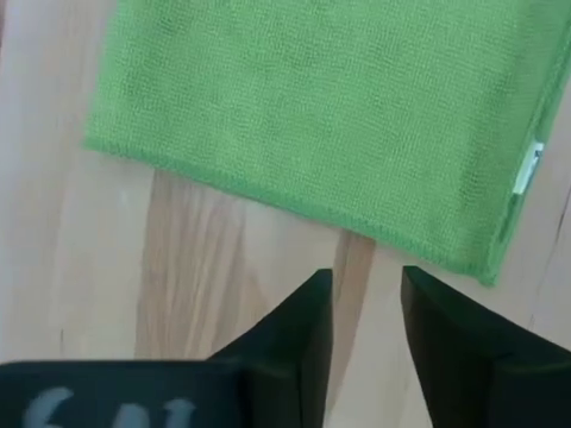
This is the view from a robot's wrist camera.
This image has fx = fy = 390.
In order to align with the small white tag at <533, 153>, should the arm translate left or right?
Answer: Right
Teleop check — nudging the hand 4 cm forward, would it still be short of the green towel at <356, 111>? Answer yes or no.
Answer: Yes
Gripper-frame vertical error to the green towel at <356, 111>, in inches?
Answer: Up: 1.6 in
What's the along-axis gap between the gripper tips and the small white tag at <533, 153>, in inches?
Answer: 2.5 in
